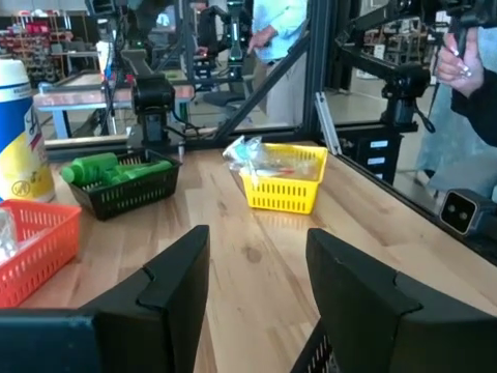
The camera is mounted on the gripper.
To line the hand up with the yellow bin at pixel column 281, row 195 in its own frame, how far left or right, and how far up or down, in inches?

right 2.4 inches, then down 4.4 inches

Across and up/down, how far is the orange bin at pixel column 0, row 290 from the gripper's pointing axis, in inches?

left 8.5 inches, then down 5.2 inches

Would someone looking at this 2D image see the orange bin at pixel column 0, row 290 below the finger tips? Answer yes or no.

yes

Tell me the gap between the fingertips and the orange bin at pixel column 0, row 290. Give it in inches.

11.6 inches

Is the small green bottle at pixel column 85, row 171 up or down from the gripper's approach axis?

down

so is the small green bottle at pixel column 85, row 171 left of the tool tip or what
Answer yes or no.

yes

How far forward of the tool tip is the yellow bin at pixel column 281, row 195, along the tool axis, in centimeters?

33.8 centimeters

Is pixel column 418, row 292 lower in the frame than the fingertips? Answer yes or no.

yes

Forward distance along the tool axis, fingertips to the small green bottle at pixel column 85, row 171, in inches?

14.0 inches

